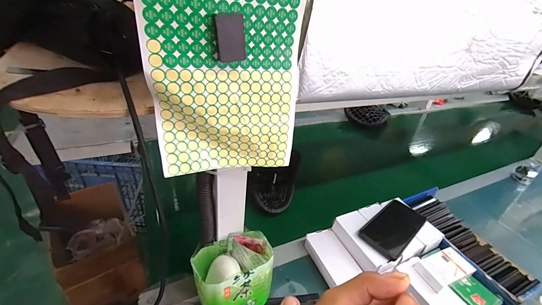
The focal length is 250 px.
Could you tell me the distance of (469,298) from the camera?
442 millimetres

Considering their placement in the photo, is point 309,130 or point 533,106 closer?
point 309,130

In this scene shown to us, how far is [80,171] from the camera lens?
1267 millimetres

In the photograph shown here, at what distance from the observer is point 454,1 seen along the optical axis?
1.262 ft

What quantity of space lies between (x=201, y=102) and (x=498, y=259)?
681 millimetres

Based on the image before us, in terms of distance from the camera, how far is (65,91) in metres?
0.26

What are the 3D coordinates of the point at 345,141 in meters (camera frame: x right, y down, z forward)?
(0.317, -0.048, 1.065)

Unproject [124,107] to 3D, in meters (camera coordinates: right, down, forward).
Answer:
(-0.143, -0.045, 0.248)

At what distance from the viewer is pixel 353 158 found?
3.638 feet

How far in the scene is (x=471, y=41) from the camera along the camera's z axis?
0.41 metres

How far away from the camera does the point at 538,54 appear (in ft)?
1.78

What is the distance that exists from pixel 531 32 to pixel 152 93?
2.343ft

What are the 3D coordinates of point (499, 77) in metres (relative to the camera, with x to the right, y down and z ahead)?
(0.483, -0.158, 0.518)

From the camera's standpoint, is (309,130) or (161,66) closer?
(161,66)

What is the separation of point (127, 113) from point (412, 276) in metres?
0.54

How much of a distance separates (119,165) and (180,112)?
119.1 cm

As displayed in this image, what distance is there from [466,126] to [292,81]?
8.025 feet

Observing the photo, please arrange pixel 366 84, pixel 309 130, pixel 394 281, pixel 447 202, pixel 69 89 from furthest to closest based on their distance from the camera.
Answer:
1. pixel 309 130
2. pixel 447 202
3. pixel 366 84
4. pixel 69 89
5. pixel 394 281

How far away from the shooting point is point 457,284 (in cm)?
46.5

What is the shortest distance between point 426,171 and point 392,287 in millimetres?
1045

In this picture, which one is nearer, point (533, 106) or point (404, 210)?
point (404, 210)

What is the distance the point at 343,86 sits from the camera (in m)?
0.34

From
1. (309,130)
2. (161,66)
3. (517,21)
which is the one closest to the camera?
(161,66)
